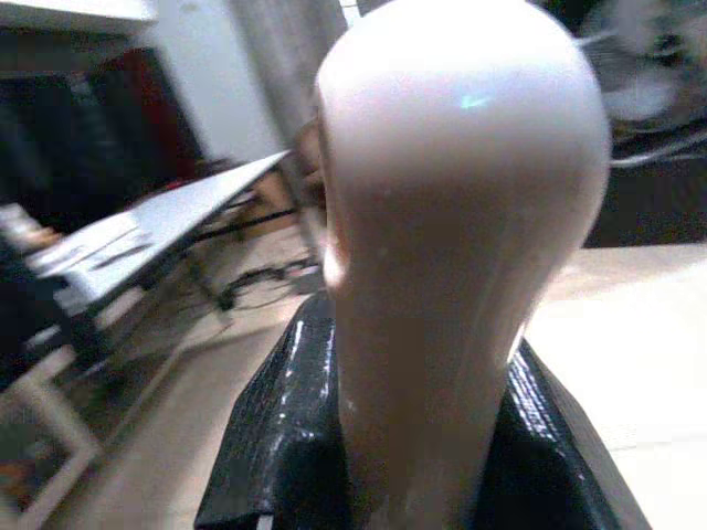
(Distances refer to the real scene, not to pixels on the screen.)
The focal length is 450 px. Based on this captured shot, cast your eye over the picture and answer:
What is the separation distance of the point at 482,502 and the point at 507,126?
0.160 feet

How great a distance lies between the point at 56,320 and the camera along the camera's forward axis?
1.960 feet

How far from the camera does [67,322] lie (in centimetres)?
60.5

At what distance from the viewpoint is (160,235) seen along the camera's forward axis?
0.983 metres

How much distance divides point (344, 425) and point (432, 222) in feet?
0.096

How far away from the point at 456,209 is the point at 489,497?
40 millimetres

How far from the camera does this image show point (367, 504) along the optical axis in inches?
2.43

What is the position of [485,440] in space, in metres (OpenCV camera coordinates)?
(0.017, 0.023, 0.058)

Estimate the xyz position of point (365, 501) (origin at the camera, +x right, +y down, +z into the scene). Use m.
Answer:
(0.001, 0.033, 0.062)

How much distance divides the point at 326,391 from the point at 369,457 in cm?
1.0

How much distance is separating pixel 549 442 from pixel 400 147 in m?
0.041

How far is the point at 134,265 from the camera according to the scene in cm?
84.4

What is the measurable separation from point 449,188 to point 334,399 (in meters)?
0.031

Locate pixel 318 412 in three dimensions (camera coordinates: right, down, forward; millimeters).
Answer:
(-5, 19, 56)

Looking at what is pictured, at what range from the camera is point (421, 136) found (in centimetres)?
4.6

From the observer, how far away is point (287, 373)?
6.3 centimetres

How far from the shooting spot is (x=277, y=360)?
72mm

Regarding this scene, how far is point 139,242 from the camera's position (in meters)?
0.954
